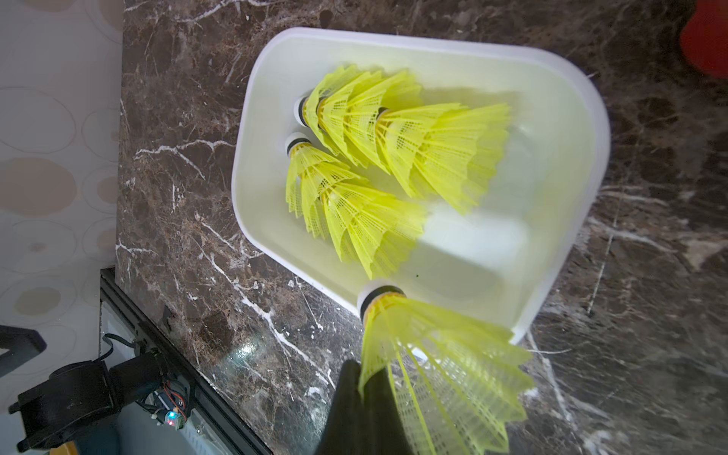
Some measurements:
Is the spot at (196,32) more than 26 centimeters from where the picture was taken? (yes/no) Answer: Yes
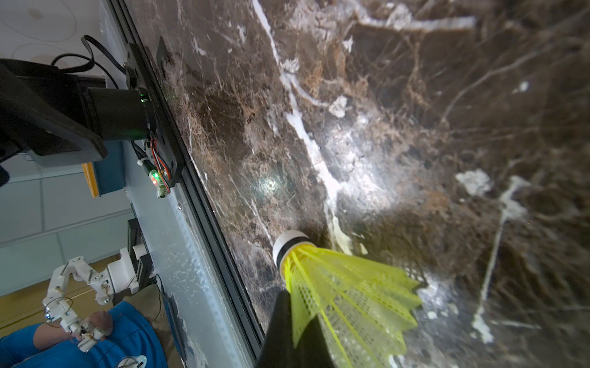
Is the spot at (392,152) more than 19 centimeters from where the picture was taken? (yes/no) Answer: No
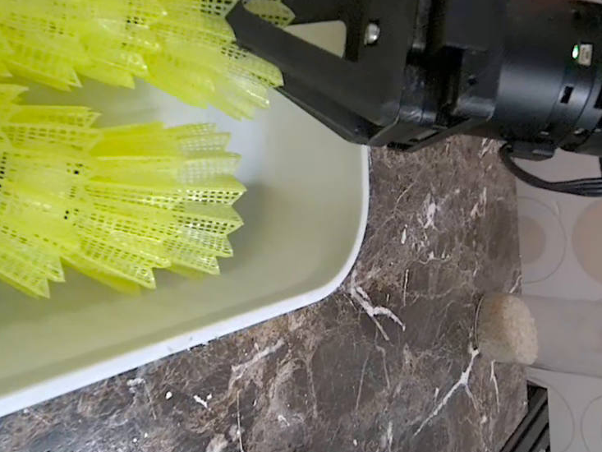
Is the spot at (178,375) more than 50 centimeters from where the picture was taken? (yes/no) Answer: No
